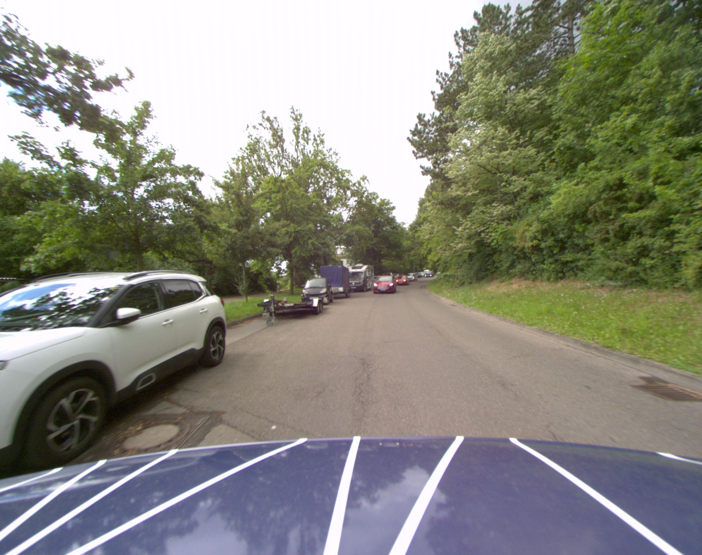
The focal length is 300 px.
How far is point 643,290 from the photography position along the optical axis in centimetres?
717

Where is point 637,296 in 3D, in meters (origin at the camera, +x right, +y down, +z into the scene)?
(6.64, 0.43, 6.89)

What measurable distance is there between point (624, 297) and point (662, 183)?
2.56 m

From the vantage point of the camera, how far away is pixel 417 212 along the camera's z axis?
181 ft

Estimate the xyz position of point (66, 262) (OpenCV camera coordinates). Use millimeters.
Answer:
(-7796, -385, 8545)

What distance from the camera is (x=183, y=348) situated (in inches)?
177

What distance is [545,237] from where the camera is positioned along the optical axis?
1163 centimetres

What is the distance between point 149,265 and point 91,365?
2103 centimetres

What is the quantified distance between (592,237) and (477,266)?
10490 millimetres

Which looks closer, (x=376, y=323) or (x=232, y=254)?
(x=376, y=323)

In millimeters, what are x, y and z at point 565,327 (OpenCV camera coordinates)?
(4657, 1099, 6479)

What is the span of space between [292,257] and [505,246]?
16043 millimetres

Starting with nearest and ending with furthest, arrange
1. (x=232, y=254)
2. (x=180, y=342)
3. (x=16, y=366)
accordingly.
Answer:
1. (x=16, y=366)
2. (x=180, y=342)
3. (x=232, y=254)

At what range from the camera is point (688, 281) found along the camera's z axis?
5885mm

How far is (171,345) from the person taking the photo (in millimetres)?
4173

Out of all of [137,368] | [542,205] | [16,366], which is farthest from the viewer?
[542,205]

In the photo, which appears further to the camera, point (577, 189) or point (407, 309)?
point (407, 309)

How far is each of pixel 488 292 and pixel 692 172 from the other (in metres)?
8.06

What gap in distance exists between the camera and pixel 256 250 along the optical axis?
15654mm

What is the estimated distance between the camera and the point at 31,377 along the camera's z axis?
2440 millimetres

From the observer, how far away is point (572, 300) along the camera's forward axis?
8198 millimetres

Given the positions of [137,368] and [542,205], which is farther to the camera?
[542,205]

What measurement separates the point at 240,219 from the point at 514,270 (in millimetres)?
14424
